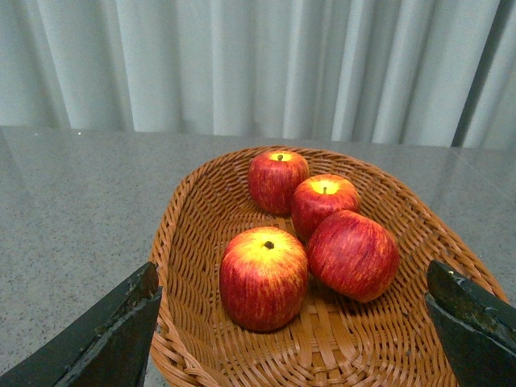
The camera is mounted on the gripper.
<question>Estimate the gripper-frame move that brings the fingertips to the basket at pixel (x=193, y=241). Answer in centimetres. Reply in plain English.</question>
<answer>The gripper should go 6.9 cm left, 11.5 cm down and 15.7 cm forward.</answer>
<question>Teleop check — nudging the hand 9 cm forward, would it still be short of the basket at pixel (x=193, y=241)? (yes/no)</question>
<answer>Yes.</answer>
